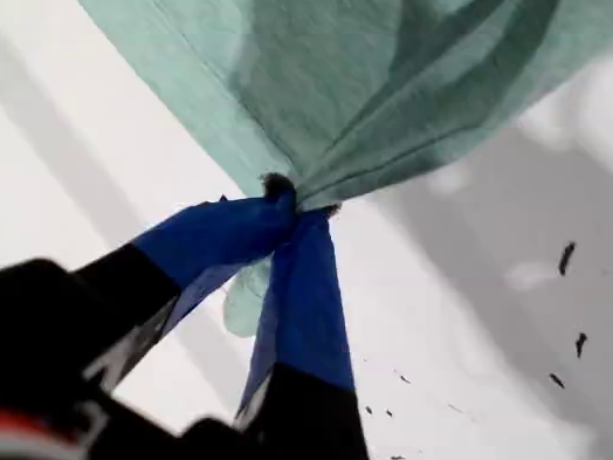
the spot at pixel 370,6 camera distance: 16.9 centimeters
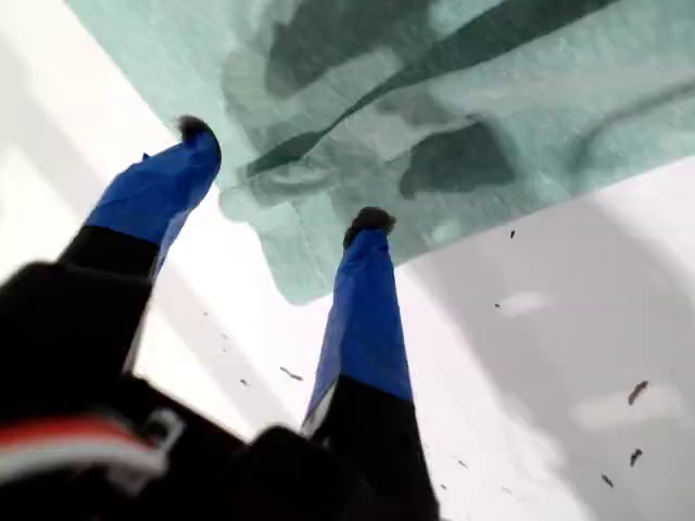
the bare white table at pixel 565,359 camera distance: 18.8 centimeters
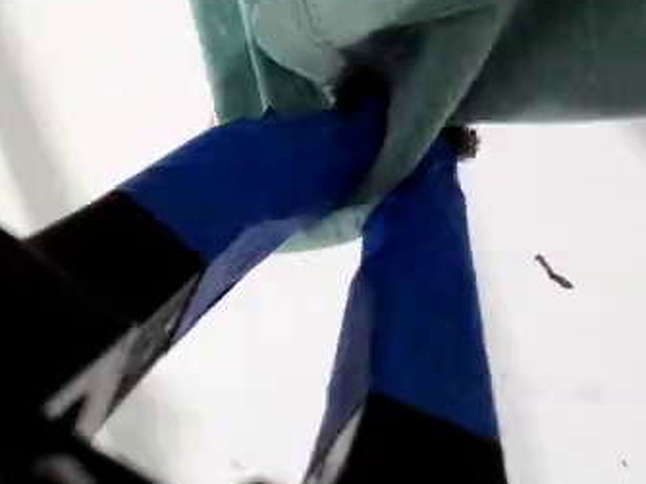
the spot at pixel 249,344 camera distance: 32.0 centimeters
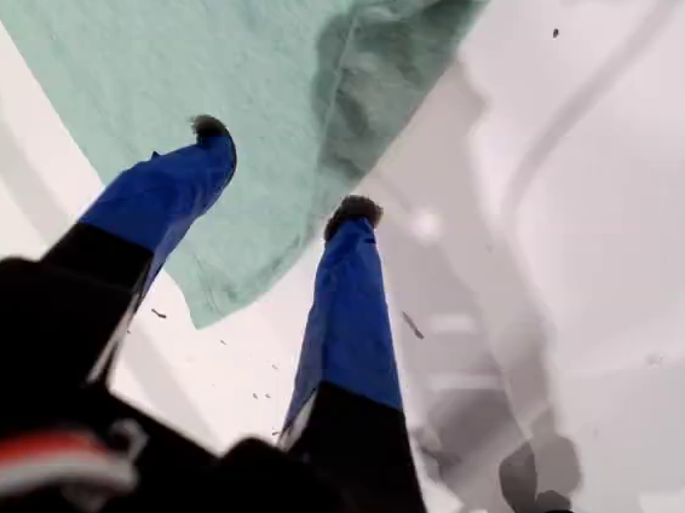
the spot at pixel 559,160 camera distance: 23.6 centimeters
